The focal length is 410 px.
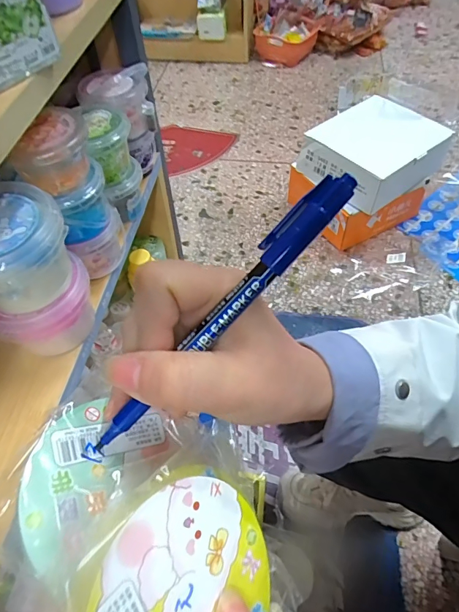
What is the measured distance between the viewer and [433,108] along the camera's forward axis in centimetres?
145.2

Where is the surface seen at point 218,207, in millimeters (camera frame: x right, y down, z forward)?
(-33, -290, 1213)

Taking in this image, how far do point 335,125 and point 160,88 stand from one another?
2.732 feet

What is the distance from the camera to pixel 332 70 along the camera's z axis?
1590mm

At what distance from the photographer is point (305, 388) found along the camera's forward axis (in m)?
0.194

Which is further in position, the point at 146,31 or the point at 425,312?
the point at 146,31

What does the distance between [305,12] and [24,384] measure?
1781mm

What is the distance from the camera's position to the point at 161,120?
4.860ft

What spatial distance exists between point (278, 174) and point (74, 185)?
3.101 ft

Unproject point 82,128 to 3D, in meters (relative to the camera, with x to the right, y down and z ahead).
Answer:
(-0.149, -0.181, 0.419)

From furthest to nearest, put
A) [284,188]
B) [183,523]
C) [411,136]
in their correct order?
[284,188], [411,136], [183,523]

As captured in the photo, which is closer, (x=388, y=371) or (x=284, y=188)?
(x=388, y=371)

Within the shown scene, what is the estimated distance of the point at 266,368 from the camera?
0.579 ft

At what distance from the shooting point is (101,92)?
22.07 inches

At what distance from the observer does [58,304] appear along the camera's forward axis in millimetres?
427

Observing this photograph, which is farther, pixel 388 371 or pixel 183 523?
pixel 388 371

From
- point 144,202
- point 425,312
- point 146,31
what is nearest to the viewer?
point 144,202

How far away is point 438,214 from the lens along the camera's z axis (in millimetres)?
1161

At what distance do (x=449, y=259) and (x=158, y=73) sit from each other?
1284 mm

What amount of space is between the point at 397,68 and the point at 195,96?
83.5 centimetres

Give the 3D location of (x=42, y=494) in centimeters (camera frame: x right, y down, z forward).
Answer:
(-7.1, 7.2, 15.6)

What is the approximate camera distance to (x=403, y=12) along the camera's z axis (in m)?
1.777

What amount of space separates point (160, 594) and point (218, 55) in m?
1.845
